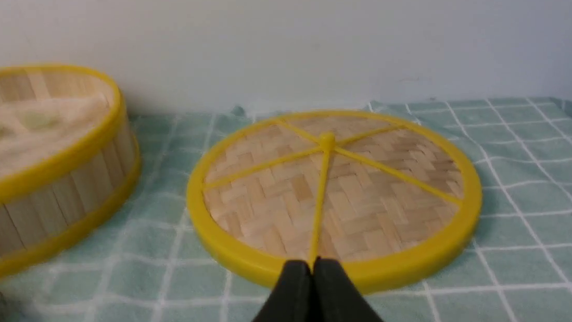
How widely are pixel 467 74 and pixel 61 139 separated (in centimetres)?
45.6

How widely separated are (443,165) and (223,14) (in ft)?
0.944

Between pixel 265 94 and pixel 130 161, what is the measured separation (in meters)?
0.191

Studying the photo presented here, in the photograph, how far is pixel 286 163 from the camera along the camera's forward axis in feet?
1.375

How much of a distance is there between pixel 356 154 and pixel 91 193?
0.229 metres

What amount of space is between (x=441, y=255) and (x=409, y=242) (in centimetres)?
2.3

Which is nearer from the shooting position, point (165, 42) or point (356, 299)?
point (356, 299)

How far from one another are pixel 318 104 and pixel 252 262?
292 mm

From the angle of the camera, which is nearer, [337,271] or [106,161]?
[337,271]

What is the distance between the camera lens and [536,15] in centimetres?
51.7

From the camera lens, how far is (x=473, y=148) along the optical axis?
466 millimetres

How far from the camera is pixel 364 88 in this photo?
570 mm

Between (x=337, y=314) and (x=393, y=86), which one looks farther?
(x=393, y=86)

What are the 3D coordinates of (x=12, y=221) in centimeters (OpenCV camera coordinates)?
(-20.6, 4.6, 36.0)

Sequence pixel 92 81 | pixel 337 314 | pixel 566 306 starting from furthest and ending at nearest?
pixel 92 81 → pixel 566 306 → pixel 337 314

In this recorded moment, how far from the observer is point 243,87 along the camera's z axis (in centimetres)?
57.4

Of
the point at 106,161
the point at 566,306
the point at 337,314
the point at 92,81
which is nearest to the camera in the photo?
the point at 337,314

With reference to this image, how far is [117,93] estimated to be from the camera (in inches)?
18.45

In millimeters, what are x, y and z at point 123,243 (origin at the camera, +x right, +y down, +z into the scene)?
(-134, 68, 393)

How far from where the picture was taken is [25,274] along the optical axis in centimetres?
37.6

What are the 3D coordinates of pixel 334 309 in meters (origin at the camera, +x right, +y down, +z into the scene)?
(0.009, 0.028, 0.089)

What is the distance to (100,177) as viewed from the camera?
1.346ft

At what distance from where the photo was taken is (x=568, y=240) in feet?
1.143
